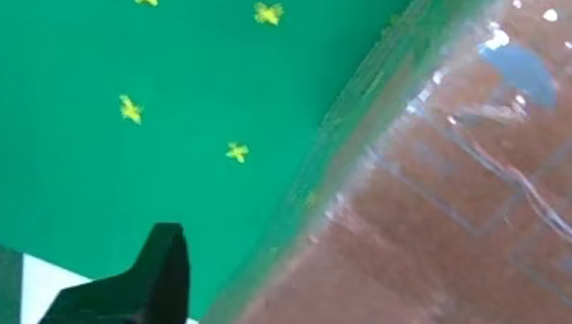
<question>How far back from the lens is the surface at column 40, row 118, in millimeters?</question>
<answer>About 412 millimeters</answer>
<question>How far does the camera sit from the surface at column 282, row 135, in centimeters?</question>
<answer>About 36.7 centimeters</answer>
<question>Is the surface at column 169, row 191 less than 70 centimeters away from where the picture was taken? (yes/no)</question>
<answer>Yes</answer>
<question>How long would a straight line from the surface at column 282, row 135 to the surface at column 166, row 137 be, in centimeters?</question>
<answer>About 6.6 centimeters</answer>
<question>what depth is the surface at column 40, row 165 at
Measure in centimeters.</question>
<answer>About 42.8 centimeters</answer>
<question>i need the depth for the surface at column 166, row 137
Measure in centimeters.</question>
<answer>About 39.1 centimeters</answer>
